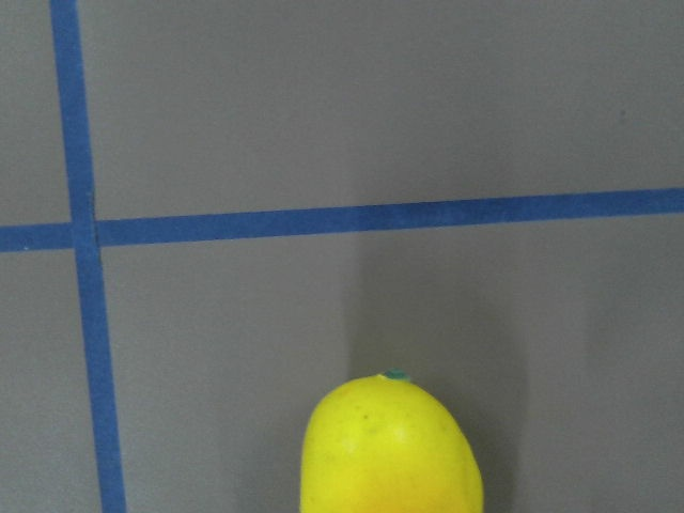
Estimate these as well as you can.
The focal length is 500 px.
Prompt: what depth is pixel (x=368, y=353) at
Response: Roughly 202 mm.

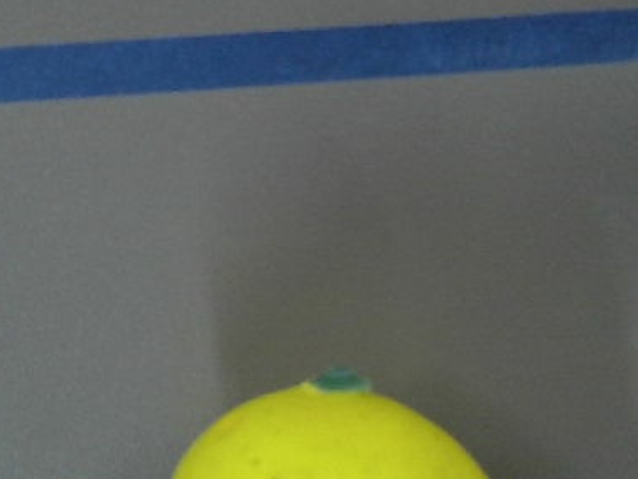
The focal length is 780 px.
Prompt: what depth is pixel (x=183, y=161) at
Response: Roughly 151 mm.

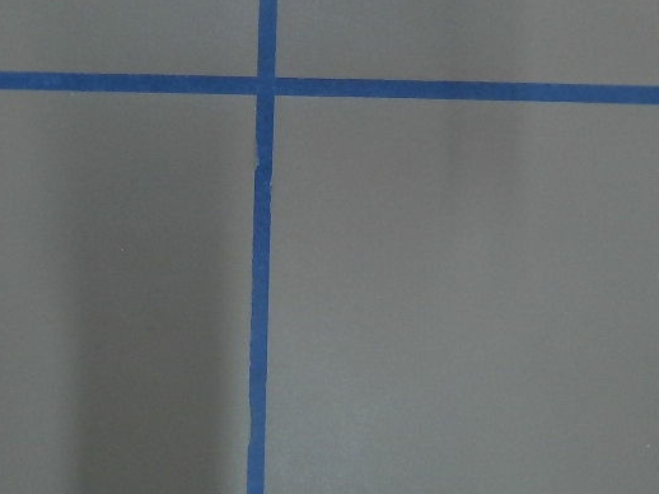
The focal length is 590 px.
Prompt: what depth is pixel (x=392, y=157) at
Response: Roughly 335 mm.

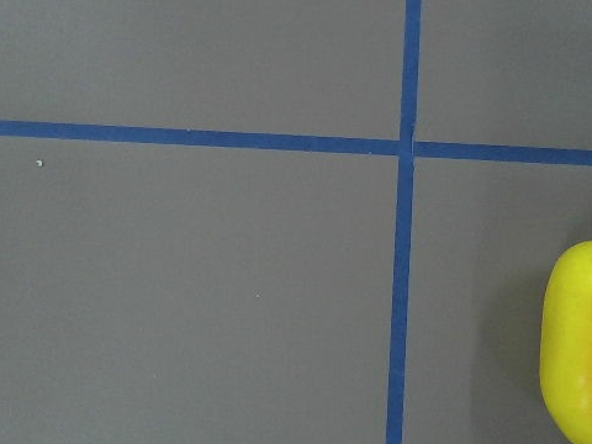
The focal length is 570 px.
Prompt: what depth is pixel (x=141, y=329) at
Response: Roughly 364 mm.

